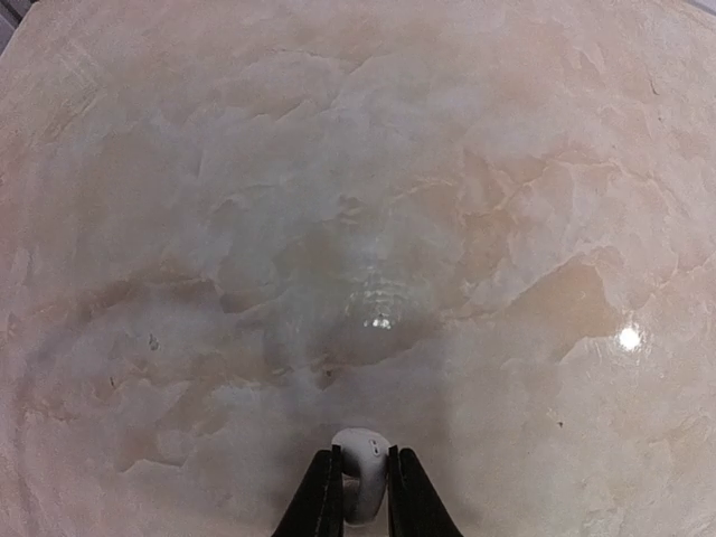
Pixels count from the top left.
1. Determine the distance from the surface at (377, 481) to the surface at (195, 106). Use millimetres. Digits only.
142
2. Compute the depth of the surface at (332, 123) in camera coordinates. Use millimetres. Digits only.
130
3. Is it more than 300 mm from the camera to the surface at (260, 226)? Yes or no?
No
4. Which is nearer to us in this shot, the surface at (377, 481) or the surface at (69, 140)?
surface at (377, 481)
